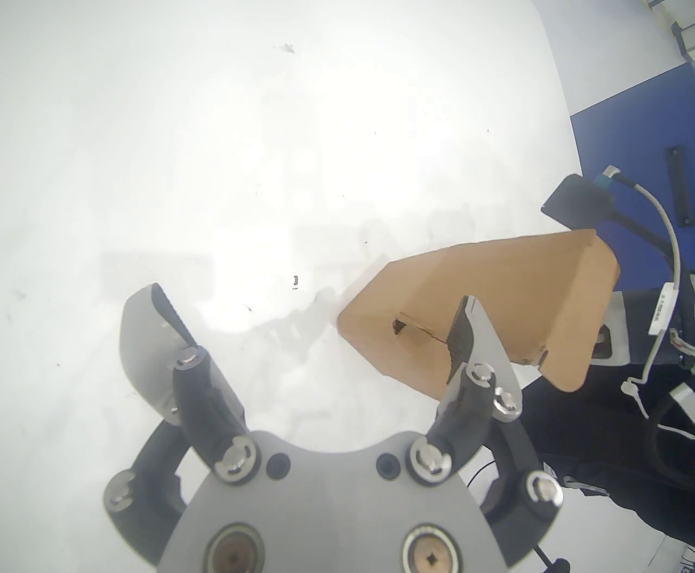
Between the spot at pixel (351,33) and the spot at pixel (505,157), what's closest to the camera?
the spot at pixel (351,33)

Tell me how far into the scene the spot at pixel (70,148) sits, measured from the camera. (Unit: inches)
approx. 6.4 in

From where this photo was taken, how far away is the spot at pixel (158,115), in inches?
approx. 7.2 in

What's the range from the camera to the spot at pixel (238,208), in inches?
approx. 8.1 in

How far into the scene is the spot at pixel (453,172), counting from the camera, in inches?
approx. 11.6 in

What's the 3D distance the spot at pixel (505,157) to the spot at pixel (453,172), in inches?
approx. 4.1 in

